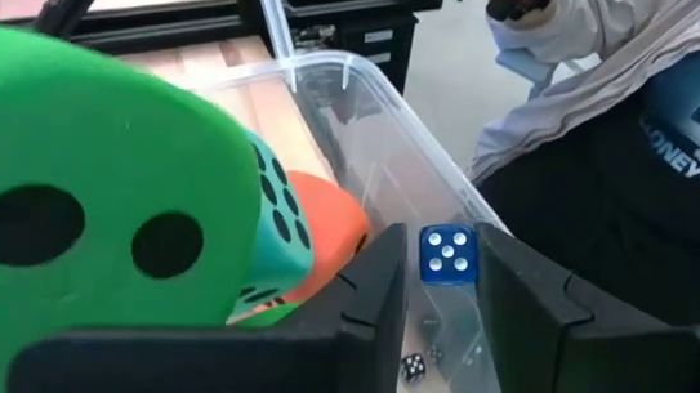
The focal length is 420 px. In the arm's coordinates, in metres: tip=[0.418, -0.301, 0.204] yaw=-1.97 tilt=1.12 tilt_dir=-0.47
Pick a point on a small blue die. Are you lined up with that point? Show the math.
Small blue die: at (447, 254)
Spot straight below the gripper: (443, 237)
Error right in the image ~ 0.001 m
Error up in the image ~ -0.005 m
Image right, in the arm's axes = (cos(yaw), sin(yaw)) = (cos(-1.97), sin(-1.97)) = (-0.389, -0.921)
Image up, in the arm's axes = (-sin(yaw), cos(yaw)) = (0.921, -0.389)
Move = error right * image right + error up * image up = 0.001 * (-0.389, -0.921) + (-0.005) * (0.921, -0.389) = (-0.005, 0.001) m
Target = tip + move = (0.418, -0.301) + (-0.005, 0.001) = (0.413, -0.300) m
Distance to move = sqrt((-0.005)**2 + 0.001**2) = 0.005 m
Lined up (within 0.02 m)? 0.005 < 0.02, so yes
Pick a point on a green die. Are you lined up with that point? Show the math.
Green die: at (92, 174)
Spot straight below the gripper: (443, 237)
Error right in the image ~ -0.081 m
Error up in the image ~ -0.001 m
Image right, in the arm's axes = (cos(yaw), sin(yaw)) = (cos(-1.97), sin(-1.97)) = (-0.389, -0.921)
Image up, in the arm's axes = (-sin(yaw), cos(yaw)) = (0.921, -0.389)
Move = error right * image right + error up * image up = -0.081 * (-0.389, -0.921) + (-0.001) * (0.921, -0.389) = (0.031, 0.075) m
Target = tip + move = (0.418, -0.301) + (0.031, 0.075) = (0.449, -0.226) m
Distance to move = sqrt(0.031**2 + 0.075**2) = 0.081 m
Lined up (within 0.02 m)? 0.081 >= 0.02, so no
